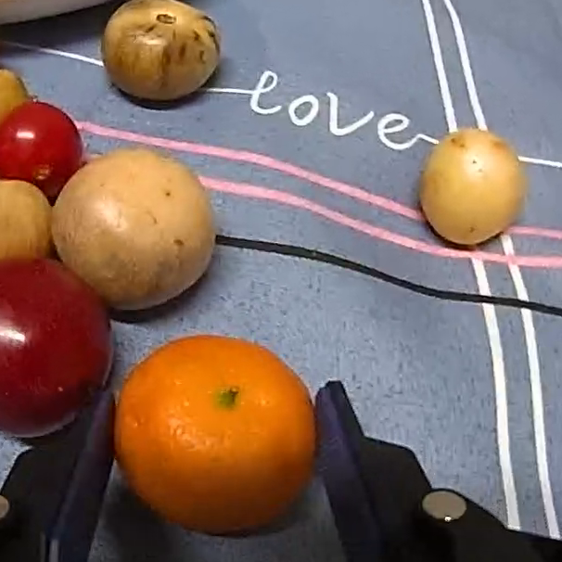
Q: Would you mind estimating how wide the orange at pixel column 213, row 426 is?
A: Around 4.1 cm.
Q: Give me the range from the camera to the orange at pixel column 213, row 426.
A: Around 10.5 cm.
